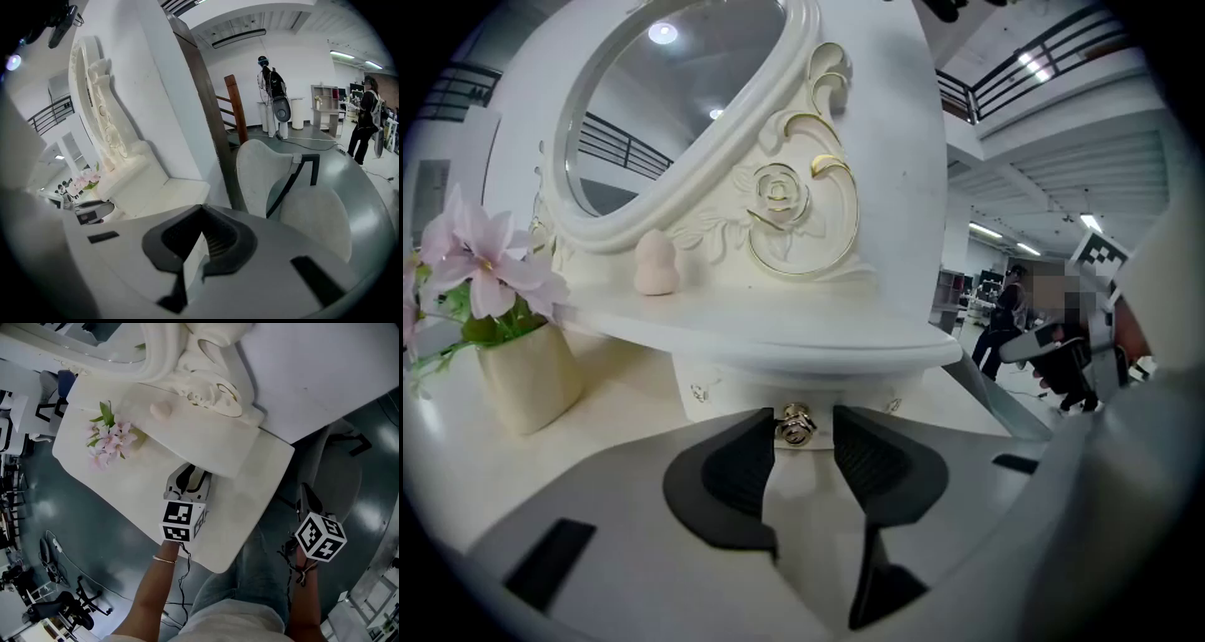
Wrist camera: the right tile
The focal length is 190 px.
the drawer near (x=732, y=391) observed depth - 4.1 inches.
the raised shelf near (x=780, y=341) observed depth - 3.3 inches.
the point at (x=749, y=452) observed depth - 2.8 inches.
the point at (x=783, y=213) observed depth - 6.4 inches.
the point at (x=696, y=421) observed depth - 5.0 inches.
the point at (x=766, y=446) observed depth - 3.3 inches.
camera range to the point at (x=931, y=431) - 2.4 inches.
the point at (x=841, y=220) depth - 7.1 inches.
